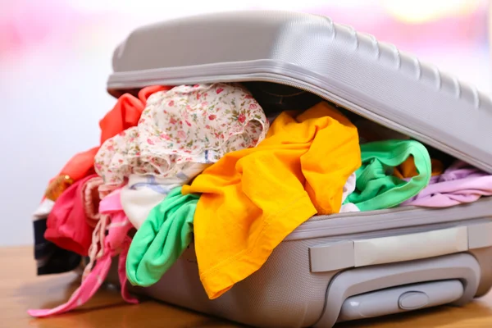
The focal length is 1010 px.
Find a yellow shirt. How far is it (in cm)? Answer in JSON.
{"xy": [271, 193], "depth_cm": 128.1}
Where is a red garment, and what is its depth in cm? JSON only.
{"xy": [111, 129], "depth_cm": 156.9}
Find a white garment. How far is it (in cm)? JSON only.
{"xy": [152, 192], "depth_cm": 141.6}
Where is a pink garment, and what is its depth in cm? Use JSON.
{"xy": [103, 263], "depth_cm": 151.0}
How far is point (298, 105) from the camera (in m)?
1.500
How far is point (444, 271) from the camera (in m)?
1.433
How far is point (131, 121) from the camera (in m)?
1.539
